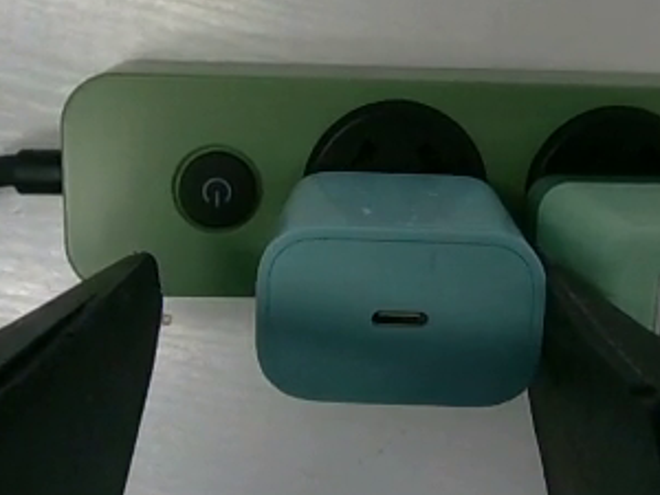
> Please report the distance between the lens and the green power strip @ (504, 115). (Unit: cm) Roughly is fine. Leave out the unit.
16
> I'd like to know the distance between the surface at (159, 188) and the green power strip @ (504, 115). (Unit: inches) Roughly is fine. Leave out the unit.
3
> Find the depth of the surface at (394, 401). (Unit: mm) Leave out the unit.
128
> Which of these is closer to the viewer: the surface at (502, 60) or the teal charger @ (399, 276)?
teal charger @ (399, 276)
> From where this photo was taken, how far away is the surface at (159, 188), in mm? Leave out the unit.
170
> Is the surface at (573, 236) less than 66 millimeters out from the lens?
No
